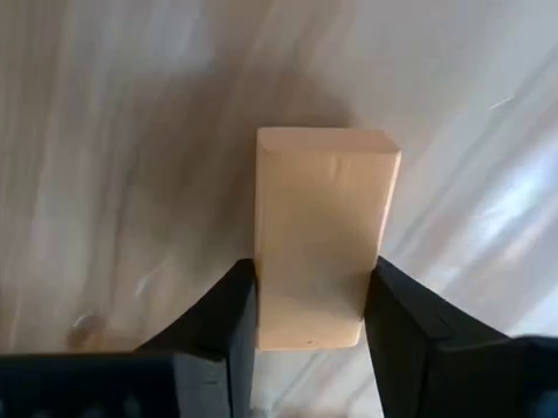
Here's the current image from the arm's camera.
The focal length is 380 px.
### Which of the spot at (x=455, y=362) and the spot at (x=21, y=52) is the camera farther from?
the spot at (x=21, y=52)

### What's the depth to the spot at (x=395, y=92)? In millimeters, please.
100 mm

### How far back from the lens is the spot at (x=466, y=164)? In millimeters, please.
114 mm

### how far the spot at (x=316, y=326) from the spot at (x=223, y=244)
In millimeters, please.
38 mm

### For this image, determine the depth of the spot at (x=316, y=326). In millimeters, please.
104 mm

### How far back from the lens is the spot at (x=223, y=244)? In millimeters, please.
119 mm

